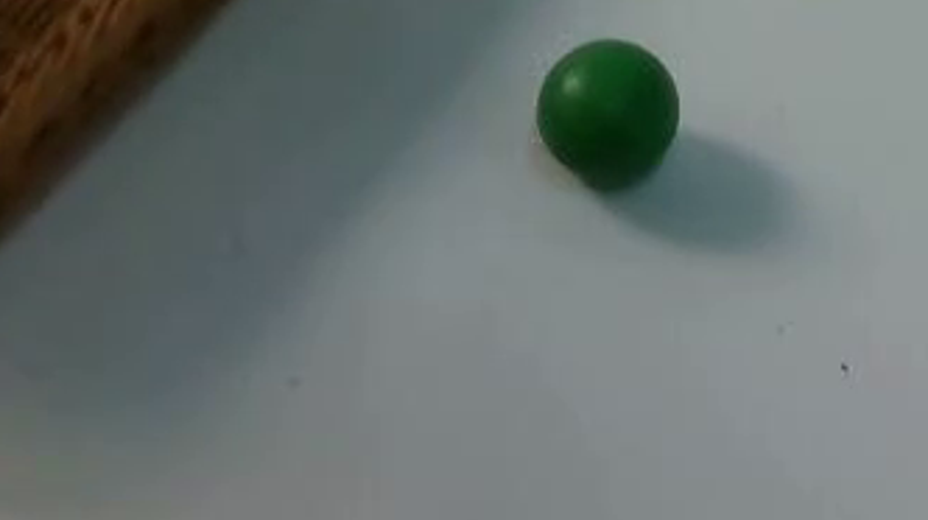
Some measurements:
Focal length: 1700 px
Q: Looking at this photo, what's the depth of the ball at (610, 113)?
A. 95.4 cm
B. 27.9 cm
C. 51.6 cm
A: C.
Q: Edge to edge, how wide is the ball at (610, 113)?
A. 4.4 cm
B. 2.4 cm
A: A.
